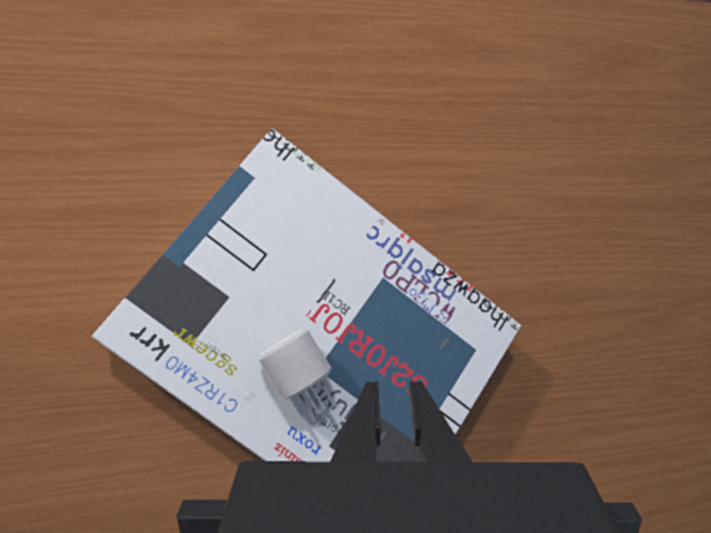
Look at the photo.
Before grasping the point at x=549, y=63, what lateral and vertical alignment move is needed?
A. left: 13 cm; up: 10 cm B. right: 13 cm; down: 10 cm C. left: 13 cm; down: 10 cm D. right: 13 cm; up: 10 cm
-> D. right: 13 cm; up: 10 cm
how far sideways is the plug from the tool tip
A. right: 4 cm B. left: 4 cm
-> B. left: 4 cm
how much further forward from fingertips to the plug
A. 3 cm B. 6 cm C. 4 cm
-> B. 6 cm
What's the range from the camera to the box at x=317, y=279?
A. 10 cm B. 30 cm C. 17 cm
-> B. 30 cm
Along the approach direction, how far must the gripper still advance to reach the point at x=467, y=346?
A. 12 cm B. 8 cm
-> A. 12 cm
